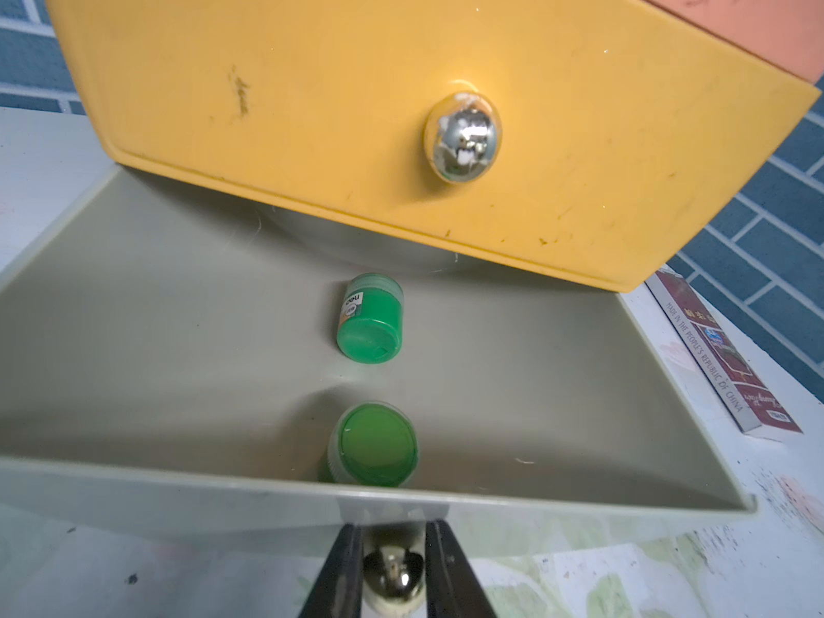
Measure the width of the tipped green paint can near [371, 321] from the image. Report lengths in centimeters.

3

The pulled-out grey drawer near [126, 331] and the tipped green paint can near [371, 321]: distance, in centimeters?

9

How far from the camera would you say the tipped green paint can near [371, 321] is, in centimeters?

16

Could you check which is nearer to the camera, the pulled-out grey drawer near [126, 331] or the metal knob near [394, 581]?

metal knob

